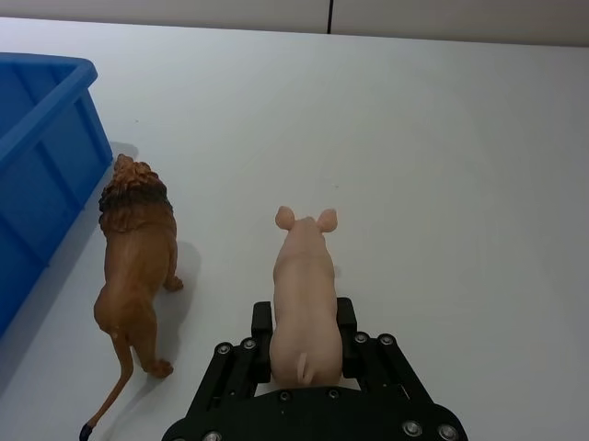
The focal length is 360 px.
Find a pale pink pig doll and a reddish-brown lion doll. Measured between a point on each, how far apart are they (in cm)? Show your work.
Pale pink pig doll: at (306, 286), depth: about 15.4 cm
Reddish-brown lion doll: at (135, 257), depth: about 15.8 cm
Gap across the image: about 7.5 cm
Depth gap = 15.8 - 15.4 = 0.4 cm
Distance = sqrt(gap across the image^2 + depth gap^2) = sqrt(7.5^2 + 0.4^2) = 7.5 cm
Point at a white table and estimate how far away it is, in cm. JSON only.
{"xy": [460, 139], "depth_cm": 31.1}
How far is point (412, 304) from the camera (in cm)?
20.4
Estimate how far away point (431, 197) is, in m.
0.263
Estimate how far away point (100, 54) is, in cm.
40.1
